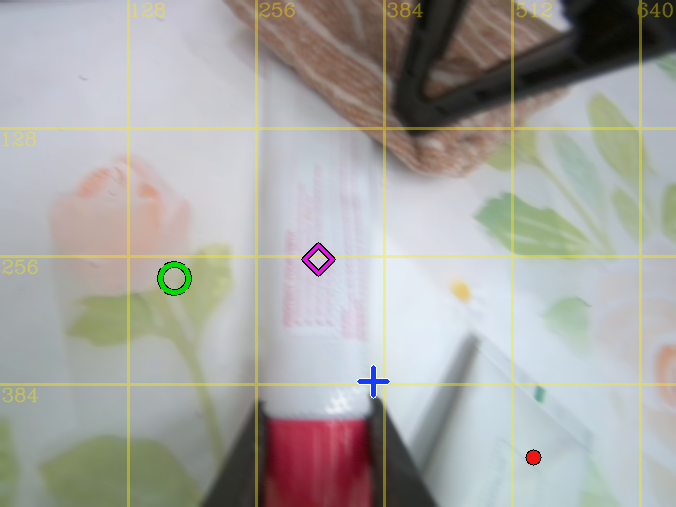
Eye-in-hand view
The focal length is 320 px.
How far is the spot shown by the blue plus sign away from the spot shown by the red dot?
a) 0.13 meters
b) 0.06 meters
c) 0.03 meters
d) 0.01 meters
b
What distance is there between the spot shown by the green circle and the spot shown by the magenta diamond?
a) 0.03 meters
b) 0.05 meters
b
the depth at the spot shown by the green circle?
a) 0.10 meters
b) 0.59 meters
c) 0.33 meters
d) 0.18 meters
a
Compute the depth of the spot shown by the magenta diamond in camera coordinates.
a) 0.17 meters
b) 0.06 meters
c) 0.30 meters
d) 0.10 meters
d
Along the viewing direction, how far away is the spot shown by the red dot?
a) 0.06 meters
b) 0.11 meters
b
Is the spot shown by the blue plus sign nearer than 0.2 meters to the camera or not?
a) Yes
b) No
a
